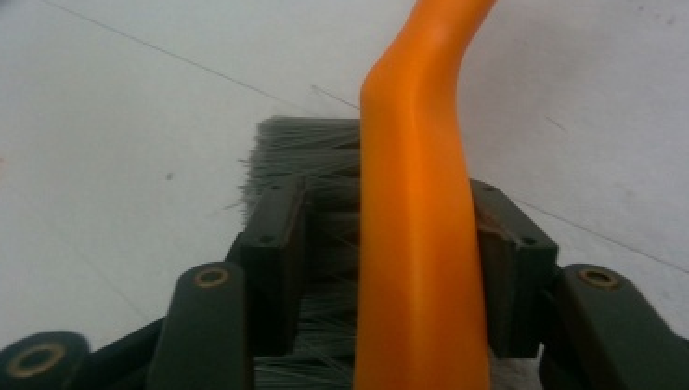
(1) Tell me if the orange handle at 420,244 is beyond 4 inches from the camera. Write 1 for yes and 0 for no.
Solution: 0
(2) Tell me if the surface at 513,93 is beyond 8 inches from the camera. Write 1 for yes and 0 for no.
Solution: 0
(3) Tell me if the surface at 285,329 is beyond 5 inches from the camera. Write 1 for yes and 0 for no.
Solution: 0
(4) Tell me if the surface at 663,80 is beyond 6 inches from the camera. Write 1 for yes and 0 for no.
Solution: 0
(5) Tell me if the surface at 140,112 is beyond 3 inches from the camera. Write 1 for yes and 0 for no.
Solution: 1
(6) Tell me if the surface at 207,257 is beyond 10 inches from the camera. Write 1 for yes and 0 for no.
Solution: 0
